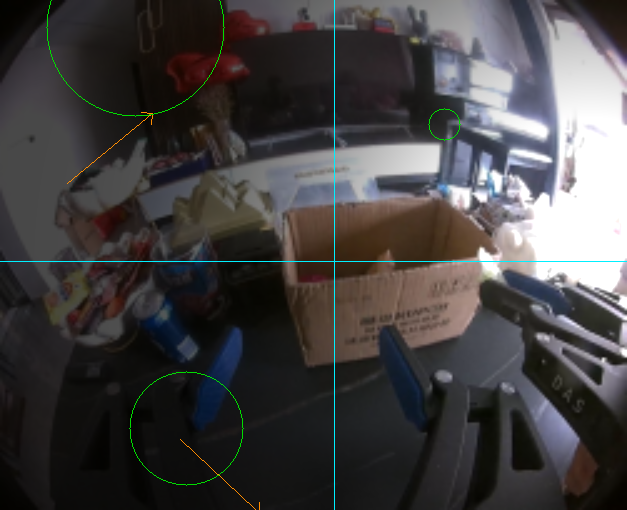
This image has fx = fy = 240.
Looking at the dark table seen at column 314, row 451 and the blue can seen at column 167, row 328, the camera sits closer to the dark table.
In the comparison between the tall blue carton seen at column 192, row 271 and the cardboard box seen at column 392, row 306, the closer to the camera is the cardboard box.
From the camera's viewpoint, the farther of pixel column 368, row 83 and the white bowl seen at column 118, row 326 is pixel column 368, row 83.
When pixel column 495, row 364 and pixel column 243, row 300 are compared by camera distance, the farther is pixel column 243, row 300.
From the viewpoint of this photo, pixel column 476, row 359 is 10 inches away.
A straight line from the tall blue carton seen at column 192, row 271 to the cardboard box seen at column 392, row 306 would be 10 inches long.
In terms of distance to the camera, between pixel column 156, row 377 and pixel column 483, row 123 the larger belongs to pixel column 483, row 123.
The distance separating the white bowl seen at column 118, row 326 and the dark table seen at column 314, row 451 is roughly 12 inches.
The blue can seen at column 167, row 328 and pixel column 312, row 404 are 8 inches apart.
